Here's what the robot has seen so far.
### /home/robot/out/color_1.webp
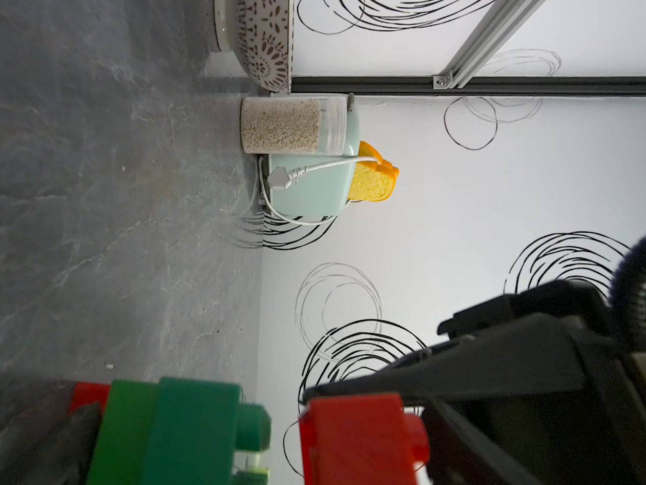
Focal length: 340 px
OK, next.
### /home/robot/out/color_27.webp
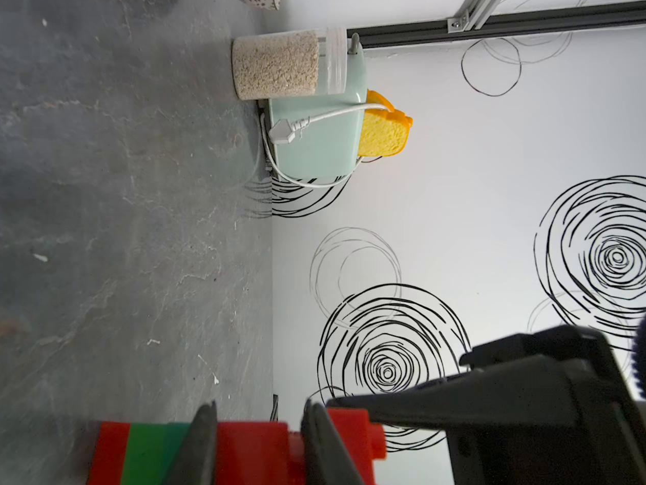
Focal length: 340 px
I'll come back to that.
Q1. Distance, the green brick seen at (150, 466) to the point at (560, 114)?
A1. 90.5 cm

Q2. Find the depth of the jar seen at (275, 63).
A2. 35.5 cm

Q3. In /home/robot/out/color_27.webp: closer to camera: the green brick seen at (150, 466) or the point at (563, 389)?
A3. the green brick seen at (150, 466)

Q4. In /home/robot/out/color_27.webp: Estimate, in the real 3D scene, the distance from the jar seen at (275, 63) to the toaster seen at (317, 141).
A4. 21.6 cm

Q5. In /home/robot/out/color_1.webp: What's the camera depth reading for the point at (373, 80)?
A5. 80.2 cm

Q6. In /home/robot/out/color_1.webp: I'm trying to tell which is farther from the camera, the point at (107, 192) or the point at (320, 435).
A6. the point at (107, 192)

